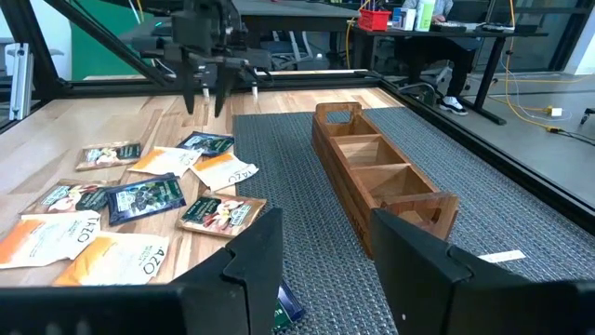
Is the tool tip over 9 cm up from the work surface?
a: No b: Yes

b: Yes

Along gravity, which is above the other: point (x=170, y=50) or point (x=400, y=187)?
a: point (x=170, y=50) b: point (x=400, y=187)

a: point (x=170, y=50)

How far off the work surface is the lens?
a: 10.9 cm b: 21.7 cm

b: 21.7 cm

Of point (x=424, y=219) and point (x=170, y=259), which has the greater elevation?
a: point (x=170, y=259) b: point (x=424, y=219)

b: point (x=424, y=219)

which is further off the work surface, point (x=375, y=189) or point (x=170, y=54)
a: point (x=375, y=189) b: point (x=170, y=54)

b: point (x=170, y=54)

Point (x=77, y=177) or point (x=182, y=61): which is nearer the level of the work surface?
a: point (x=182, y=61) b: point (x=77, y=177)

b: point (x=77, y=177)

